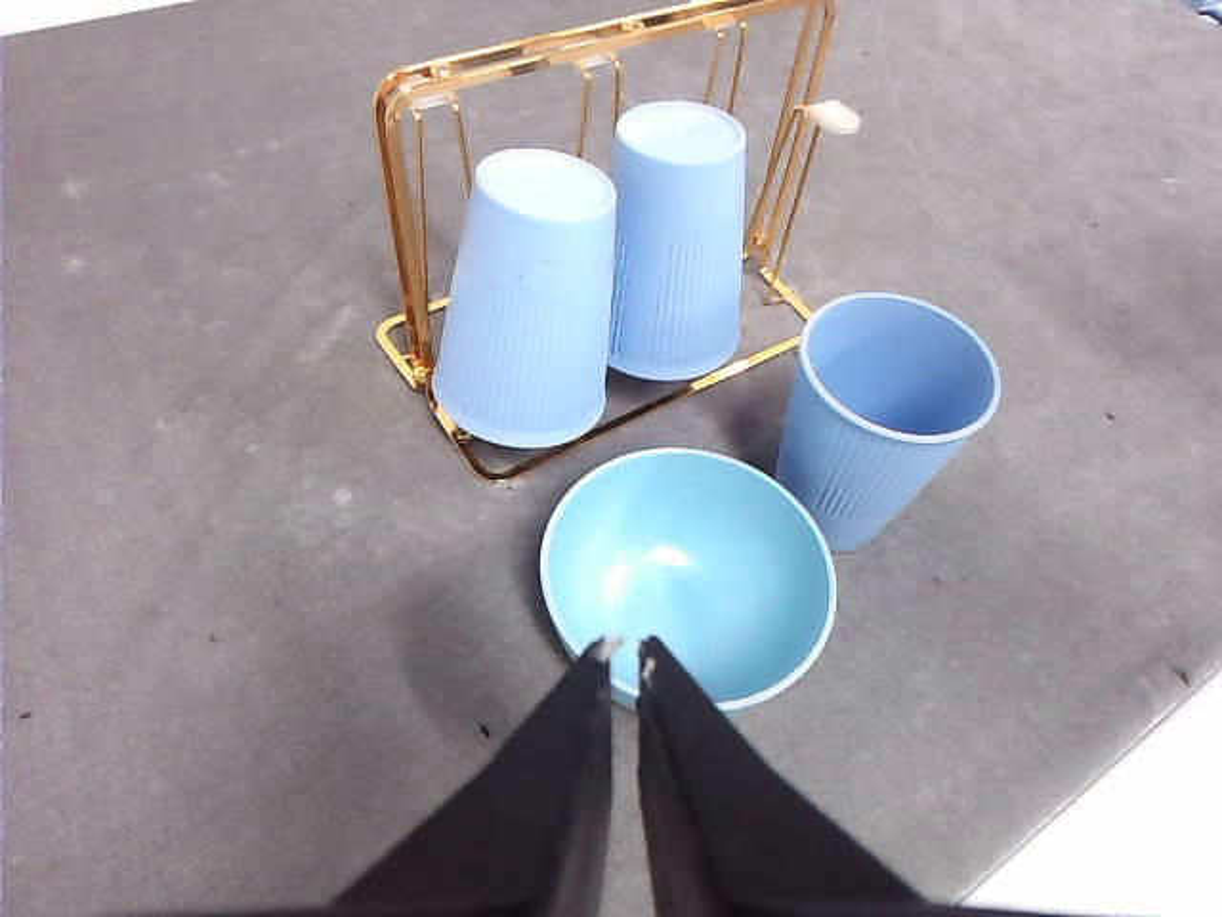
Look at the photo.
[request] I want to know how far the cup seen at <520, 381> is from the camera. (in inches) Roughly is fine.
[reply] 15 inches
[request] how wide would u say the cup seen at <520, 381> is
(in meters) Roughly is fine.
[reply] 0.07 meters
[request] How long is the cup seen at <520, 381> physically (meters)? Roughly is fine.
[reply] 0.13 meters
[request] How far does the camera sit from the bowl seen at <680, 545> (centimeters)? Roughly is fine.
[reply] 40 centimeters
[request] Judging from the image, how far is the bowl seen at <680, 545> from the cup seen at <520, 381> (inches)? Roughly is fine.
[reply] 4 inches
